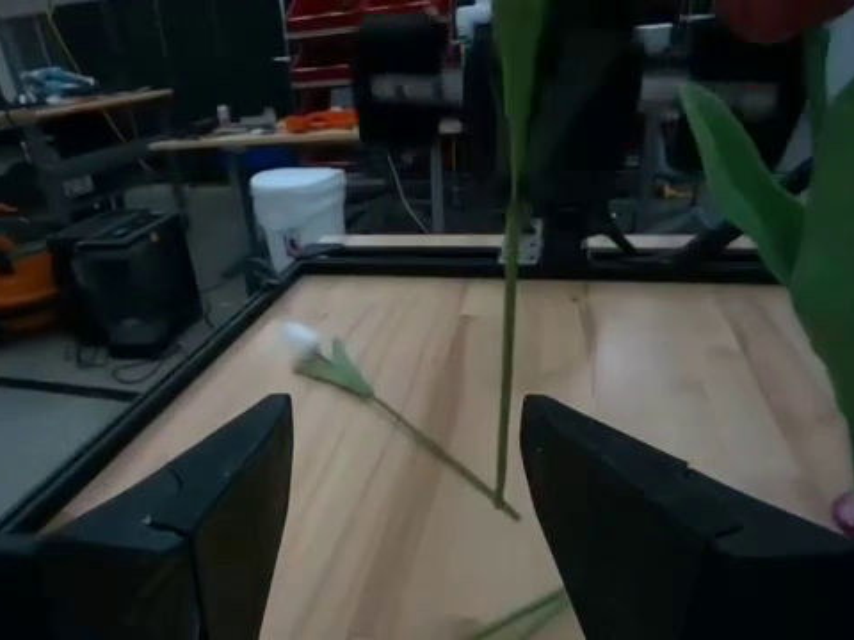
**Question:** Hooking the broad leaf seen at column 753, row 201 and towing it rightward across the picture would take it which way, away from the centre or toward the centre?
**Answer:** away from the centre

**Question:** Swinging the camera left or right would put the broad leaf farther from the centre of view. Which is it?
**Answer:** left

